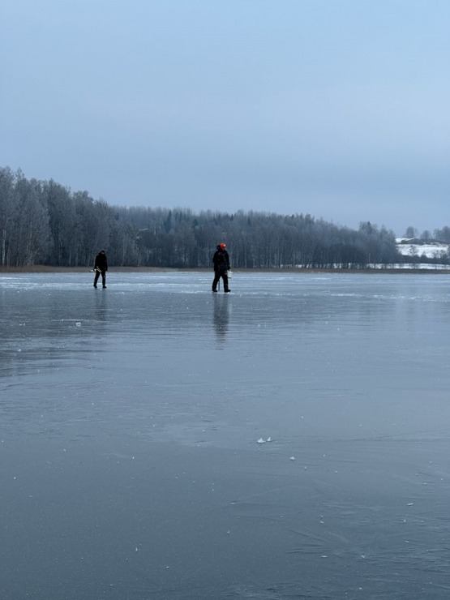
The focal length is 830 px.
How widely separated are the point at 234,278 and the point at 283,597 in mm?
65664

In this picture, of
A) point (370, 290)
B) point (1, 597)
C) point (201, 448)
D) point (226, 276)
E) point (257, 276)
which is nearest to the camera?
point (1, 597)

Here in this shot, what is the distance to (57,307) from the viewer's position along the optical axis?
875 inches

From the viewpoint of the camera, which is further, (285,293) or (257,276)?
(257,276)

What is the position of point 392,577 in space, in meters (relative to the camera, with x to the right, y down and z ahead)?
(0.69, 1.14, 3.41)

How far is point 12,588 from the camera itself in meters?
3.30

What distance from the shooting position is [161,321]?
1766cm

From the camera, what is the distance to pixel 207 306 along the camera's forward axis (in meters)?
23.2

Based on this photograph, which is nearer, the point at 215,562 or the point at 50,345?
the point at 215,562

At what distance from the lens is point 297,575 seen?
11.3 feet

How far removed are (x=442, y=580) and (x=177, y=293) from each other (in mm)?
29334

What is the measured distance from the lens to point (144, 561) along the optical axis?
141 inches

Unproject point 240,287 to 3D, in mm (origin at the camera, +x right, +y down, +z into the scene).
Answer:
(785, -641, 42219)

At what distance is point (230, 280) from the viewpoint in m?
61.1

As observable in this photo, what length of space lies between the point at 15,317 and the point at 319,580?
15704mm

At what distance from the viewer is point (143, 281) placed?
5391cm

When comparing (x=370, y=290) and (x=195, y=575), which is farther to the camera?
(x=370, y=290)

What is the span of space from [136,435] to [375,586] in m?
2.99

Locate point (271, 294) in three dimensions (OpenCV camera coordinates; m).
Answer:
(1.81, -0.21, 32.34)

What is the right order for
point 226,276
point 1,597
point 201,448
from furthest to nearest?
point 226,276
point 201,448
point 1,597

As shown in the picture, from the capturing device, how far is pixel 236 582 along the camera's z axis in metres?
3.37

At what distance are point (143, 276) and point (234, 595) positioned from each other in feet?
244

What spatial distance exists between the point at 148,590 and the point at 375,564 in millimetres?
984
